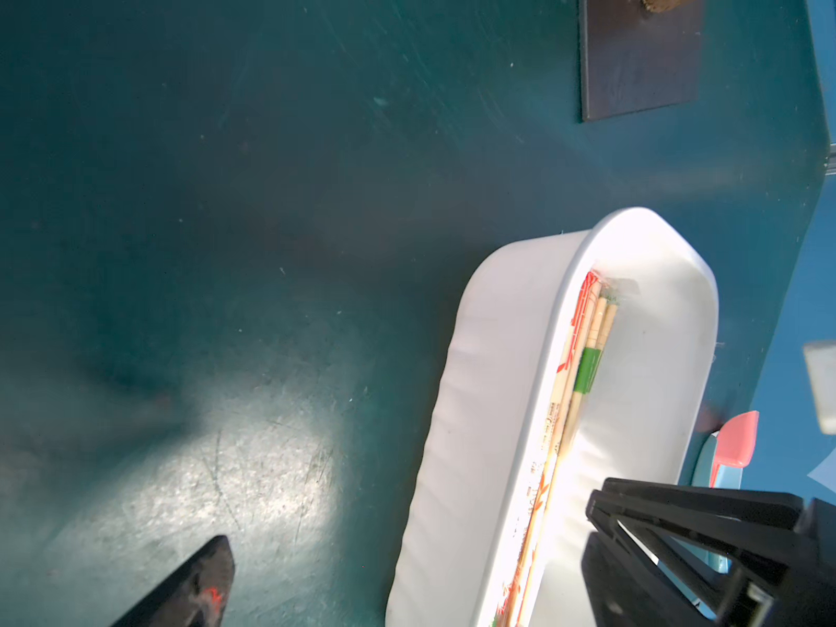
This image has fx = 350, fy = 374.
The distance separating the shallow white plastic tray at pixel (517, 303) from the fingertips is 79 millimetres.
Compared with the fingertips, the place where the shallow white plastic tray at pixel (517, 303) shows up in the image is higher.
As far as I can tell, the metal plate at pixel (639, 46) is 207 millimetres from the camera.
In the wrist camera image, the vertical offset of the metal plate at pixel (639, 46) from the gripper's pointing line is 134 millimetres up.
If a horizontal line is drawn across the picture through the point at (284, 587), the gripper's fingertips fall above it.
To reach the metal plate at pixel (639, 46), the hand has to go right.
